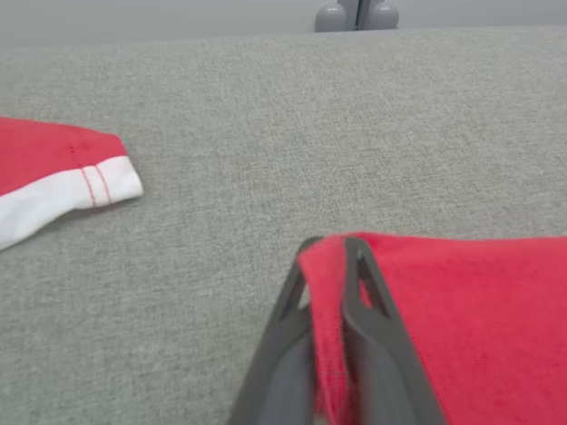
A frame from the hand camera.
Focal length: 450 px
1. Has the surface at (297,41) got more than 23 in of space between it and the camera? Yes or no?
no
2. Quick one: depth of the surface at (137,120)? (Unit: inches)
8.2 in
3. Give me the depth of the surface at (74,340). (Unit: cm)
14.2 cm
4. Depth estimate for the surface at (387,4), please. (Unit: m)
0.553 m
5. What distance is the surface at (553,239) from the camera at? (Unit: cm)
15.5 cm
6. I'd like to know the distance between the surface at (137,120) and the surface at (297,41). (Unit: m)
0.104 m
